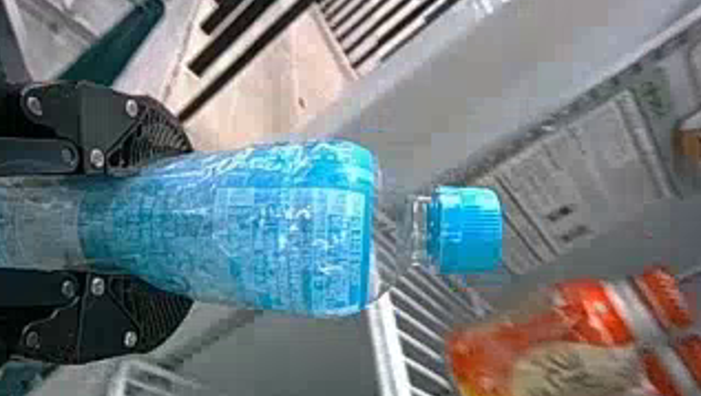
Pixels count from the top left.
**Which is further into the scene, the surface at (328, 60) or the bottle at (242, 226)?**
the surface at (328, 60)

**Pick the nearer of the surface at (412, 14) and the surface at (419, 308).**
the surface at (419, 308)

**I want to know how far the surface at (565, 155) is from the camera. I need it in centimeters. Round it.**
roughly 35 cm

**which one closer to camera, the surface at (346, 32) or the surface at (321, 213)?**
the surface at (321, 213)

